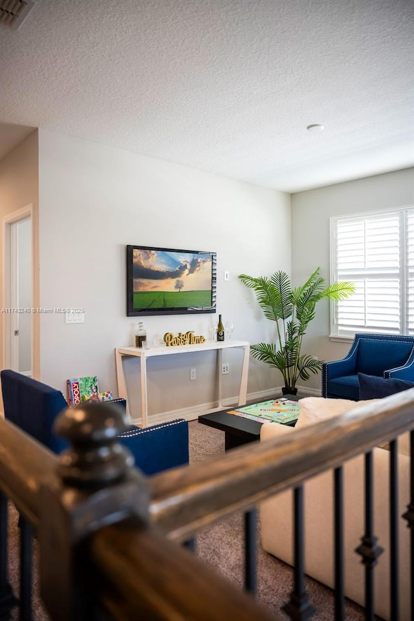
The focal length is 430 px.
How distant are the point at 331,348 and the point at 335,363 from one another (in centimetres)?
112

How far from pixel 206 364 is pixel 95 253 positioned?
1.82m

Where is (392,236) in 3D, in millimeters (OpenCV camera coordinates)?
(2190, -872, 5074)

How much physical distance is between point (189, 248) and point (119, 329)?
1.26 metres

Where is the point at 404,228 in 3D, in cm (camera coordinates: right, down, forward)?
(227, -94, 496)

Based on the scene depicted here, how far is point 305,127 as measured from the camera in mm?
3719

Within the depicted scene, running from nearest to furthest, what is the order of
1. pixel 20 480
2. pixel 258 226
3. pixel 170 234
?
1. pixel 20 480
2. pixel 170 234
3. pixel 258 226

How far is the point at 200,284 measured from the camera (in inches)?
195

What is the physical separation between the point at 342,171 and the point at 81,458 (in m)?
5.23

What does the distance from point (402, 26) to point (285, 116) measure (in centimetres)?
123

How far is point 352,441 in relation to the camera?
28.9 inches

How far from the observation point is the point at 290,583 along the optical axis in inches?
76.0

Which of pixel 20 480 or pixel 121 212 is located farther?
pixel 121 212

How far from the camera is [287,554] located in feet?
6.59

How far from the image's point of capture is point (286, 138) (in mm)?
3982

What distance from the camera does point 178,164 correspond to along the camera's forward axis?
186 inches

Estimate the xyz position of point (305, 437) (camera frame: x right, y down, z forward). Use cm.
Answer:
(15, 20, 68)

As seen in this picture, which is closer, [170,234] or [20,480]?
[20,480]

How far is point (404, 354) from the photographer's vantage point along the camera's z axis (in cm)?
446

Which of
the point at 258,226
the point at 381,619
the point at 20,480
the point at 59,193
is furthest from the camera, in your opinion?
the point at 258,226

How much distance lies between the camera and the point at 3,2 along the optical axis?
2.08 m

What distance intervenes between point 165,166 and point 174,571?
4606mm

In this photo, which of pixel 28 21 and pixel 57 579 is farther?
pixel 28 21
